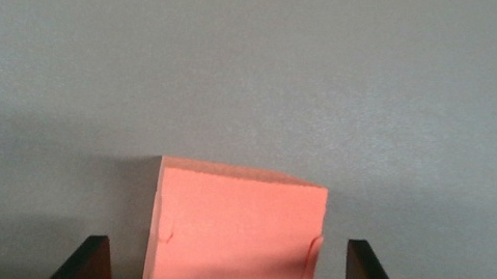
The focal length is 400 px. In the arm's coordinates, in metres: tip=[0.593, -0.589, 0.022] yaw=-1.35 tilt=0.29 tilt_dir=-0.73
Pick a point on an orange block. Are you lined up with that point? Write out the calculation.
Orange block: at (236, 234)
Where the gripper would land: (229, 262)
Error right in the image ~ -0.003 m
Error up in the image ~ 0.018 m
Image right, in the arm's axes = (cos(yaw), sin(yaw)) = (cos(-1.35), sin(-1.35)) = (0.219, -0.976)
Image up, in the arm's axes = (-sin(yaw), cos(yaw)) = (0.976, 0.219)
Move = error right * image right + error up * image up = -0.003 * (0.219, -0.976) + 0.018 * (0.976, 0.219) = (0.017, 0.007) m
Target = tip + move = (0.593, -0.589) + (0.017, 0.007) = (0.610, -0.582) m
Length of the move = sqrt(0.017**2 + 0.007**2) = 0.018 m
Lined up (within 0.02 m)? 0.018 < 0.02, so yes
